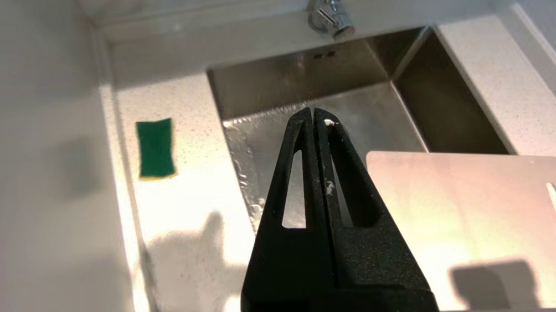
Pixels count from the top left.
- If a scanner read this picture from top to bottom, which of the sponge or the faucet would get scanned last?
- the sponge
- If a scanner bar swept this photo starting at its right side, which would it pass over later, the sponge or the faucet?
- the sponge
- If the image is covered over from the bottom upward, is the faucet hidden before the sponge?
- no
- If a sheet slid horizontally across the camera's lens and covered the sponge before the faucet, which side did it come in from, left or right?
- left
